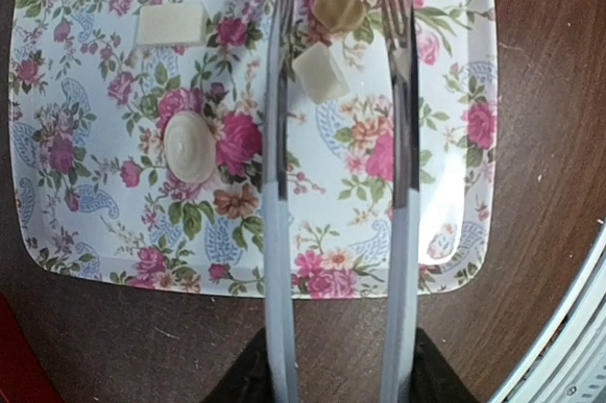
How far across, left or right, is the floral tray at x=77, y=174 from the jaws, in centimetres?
Left 16.3 cm
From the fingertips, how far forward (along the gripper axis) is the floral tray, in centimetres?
~9.5 cm
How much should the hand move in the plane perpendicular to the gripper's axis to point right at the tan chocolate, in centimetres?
Left 0.1 cm, up 9.2 cm
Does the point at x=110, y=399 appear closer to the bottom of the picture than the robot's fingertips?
Yes
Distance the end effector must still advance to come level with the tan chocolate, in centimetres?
~10.9 cm
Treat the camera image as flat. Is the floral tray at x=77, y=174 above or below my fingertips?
Above
